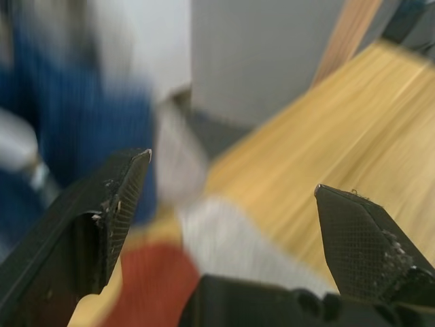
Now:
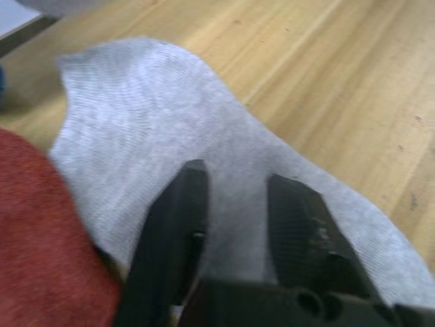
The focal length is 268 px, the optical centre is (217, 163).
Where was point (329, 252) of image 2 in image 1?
on the gripper
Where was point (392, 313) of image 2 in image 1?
on the gripper
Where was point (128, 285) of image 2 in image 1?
on the gripper
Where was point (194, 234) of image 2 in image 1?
on the gripper
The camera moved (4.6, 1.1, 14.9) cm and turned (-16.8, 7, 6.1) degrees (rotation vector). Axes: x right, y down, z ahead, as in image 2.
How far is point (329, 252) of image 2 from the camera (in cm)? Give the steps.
In image 1: it moves with the camera, so can't triangulate
Estimated depth ≈ 6.4 cm
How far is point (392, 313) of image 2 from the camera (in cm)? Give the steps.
In image 1: it moves with the camera, so can't triangulate
Estimated depth ≈ 5.5 cm
